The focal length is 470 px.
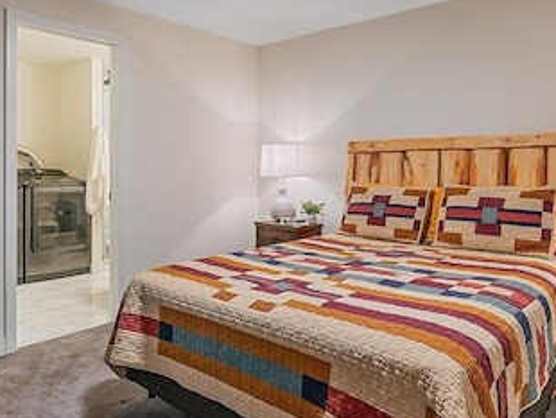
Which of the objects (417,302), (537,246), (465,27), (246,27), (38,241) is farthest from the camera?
(38,241)

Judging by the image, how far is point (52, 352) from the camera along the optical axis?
9.62 feet

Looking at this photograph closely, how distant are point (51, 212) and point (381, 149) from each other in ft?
11.0

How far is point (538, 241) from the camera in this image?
2692mm

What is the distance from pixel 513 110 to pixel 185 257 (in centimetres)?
273

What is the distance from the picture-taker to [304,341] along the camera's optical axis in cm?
153

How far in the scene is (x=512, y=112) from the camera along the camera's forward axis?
3.21 metres

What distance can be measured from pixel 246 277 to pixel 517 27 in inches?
99.6

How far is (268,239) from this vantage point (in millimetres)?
3994

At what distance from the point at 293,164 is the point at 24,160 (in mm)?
3237

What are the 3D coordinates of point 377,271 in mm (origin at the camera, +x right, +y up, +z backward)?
(458, -282, -2257)

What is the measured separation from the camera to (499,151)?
127 inches

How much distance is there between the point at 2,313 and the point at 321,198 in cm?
263

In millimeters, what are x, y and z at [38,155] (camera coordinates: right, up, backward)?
(-2892, 662, -5378)

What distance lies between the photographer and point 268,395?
1.62 meters

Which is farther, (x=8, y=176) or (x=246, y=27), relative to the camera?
(x=246, y=27)

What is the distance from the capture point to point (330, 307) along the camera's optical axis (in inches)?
66.5

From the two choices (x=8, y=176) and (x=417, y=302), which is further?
(x=8, y=176)

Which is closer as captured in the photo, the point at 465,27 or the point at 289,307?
the point at 289,307

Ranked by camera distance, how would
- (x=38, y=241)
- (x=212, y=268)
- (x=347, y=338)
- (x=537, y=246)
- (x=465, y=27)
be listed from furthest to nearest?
(x=38, y=241) → (x=465, y=27) → (x=537, y=246) → (x=212, y=268) → (x=347, y=338)

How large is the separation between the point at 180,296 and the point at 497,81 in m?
2.64

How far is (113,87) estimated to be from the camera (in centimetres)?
335

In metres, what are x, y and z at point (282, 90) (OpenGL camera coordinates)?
(0.03, 1.15, -4.39)
